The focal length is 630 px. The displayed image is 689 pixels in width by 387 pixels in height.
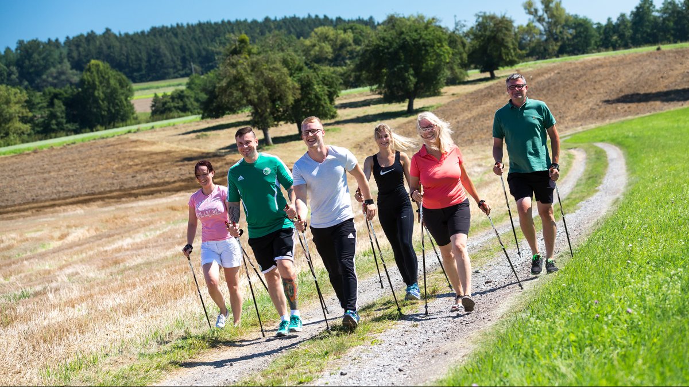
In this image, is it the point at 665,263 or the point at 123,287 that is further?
the point at 123,287

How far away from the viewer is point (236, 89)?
53.8 metres

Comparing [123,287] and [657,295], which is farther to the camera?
[123,287]

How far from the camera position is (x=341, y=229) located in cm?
768

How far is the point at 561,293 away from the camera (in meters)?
6.27

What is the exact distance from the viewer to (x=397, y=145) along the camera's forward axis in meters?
8.80

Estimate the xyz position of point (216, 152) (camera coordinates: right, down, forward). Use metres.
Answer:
(-11.94, -3.85, 58.44)

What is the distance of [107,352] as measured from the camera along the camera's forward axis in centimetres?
768

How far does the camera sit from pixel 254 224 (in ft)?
26.1

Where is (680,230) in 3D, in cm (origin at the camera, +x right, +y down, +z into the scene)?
(413, 46, 773)

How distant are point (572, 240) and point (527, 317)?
5970mm

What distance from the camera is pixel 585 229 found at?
12.3 m

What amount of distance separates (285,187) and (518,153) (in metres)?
3.30

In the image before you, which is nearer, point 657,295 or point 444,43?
point 657,295

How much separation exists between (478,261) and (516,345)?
5875mm

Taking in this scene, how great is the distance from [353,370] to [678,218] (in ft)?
17.2

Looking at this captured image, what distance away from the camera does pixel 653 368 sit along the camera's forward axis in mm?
4129

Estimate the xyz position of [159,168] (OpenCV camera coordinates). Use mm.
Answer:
(-15213, -2028, 51594)

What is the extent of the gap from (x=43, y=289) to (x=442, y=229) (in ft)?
37.1

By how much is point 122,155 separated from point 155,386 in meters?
59.1

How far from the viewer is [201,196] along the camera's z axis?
28.7ft

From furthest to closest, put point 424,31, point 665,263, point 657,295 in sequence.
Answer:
point 424,31 > point 665,263 > point 657,295

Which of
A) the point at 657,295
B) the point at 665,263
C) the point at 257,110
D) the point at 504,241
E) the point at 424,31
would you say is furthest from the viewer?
the point at 424,31
